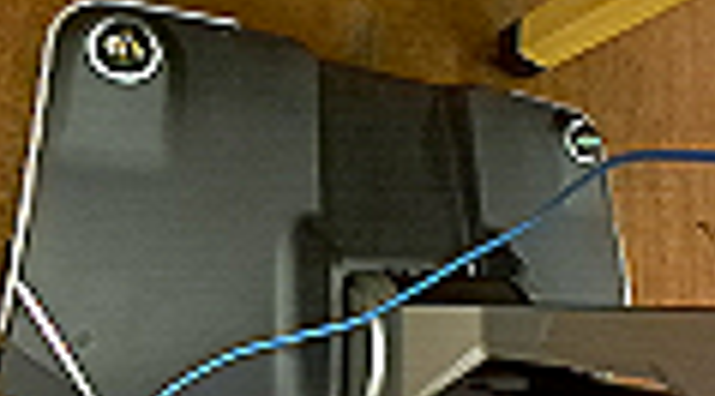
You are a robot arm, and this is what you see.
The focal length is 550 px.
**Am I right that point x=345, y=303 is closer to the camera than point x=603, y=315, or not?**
No

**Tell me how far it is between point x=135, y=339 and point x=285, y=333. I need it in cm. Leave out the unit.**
11.0

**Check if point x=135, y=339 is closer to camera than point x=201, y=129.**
Yes

